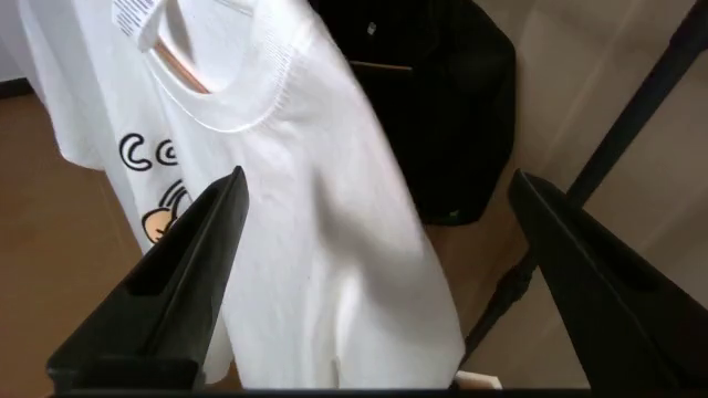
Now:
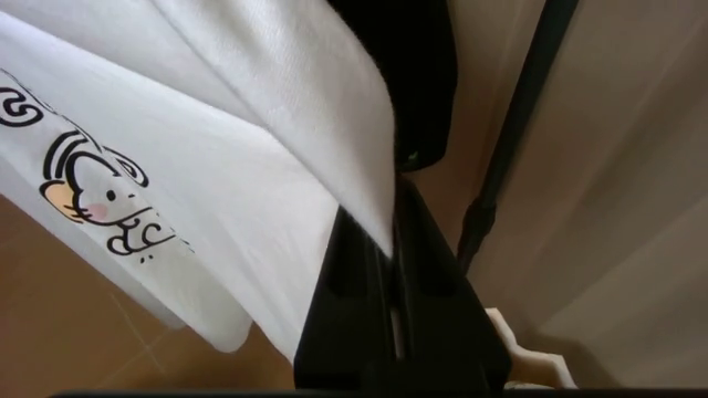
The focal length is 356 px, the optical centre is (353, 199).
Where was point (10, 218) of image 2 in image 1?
[62, 187]
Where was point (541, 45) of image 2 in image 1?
[604, 156]
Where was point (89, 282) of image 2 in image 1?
[117, 262]
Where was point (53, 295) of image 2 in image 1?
[83, 267]
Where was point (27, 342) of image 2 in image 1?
[51, 305]
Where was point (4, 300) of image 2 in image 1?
[40, 261]
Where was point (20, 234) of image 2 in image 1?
[67, 204]
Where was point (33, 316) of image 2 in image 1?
[62, 282]
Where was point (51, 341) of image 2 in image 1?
[72, 309]
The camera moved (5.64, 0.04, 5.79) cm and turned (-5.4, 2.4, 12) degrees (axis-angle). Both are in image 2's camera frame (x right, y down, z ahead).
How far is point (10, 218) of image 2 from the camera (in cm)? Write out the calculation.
Match in image 1: (62, 187)
Lens distortion: too large to triangulate
Depth ≈ 139.1 cm
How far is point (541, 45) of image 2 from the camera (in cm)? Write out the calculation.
Match in image 1: (604, 156)
Lens distortion: small
Without the rotation = (604, 156) rotated by (5.4, -2.4, -12) degrees = (570, 74)
Parallax in x = 570 − 541 = 29 px
Pixels from centre = 570 − 353 = 217 px
Depth = (focal length × move right − pixels from centre × move ahead) ÷ parallax = (356 × 5.64 − 217 × 5.79) ÷ 29 = (2007.84 − 1256.43) ÷ 29 = 751.41 ÷ 29 = 25.9 cm
